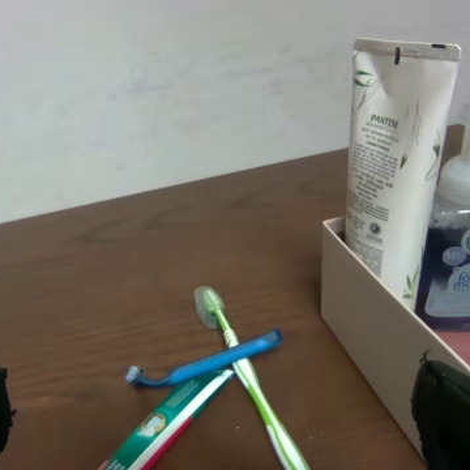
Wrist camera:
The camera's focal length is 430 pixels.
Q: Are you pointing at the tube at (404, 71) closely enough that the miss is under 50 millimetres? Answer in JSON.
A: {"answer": false}
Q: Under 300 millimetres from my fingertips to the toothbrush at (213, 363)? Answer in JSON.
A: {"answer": true}
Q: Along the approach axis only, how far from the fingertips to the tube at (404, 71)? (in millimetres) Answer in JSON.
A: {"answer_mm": 169}
